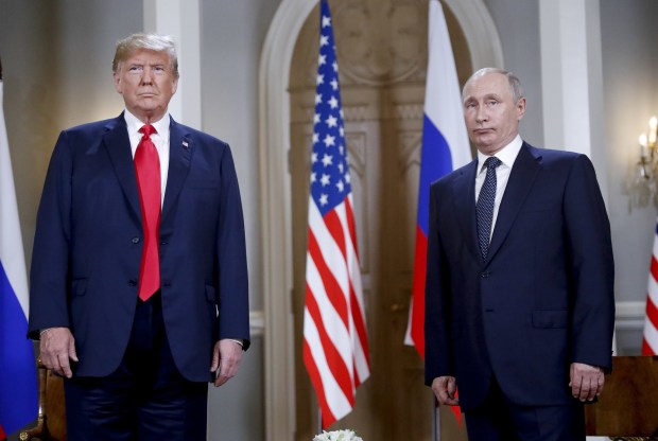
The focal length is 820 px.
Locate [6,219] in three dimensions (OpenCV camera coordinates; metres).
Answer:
(-1.32, 0.00, 3.34)

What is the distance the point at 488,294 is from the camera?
238cm

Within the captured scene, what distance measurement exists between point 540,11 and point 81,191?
284cm

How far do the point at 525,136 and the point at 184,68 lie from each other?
6.69ft

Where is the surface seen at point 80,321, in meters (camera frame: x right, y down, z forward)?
(-0.69, 0.28, 2.25)

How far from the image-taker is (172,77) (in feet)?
7.95

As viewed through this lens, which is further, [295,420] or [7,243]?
[295,420]

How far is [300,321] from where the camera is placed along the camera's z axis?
16.2 ft

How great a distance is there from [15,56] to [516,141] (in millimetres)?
3131

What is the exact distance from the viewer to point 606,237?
2354 mm

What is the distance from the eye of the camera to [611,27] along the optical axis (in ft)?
15.7

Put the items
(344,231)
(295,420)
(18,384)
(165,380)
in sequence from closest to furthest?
(165,380) < (18,384) < (344,231) < (295,420)

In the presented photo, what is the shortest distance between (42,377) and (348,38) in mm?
2676

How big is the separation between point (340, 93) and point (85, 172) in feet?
7.86

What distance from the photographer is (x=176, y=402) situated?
7.40 ft

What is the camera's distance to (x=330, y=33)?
14.2 feet

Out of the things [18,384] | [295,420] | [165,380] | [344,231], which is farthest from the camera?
[295,420]

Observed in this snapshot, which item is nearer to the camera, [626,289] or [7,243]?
[7,243]

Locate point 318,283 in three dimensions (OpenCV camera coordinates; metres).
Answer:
(-0.05, 0.32, 4.08)

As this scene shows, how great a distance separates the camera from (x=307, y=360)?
13.2ft

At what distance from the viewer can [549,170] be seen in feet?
7.95

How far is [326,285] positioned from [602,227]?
1933mm

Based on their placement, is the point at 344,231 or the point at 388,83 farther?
the point at 388,83
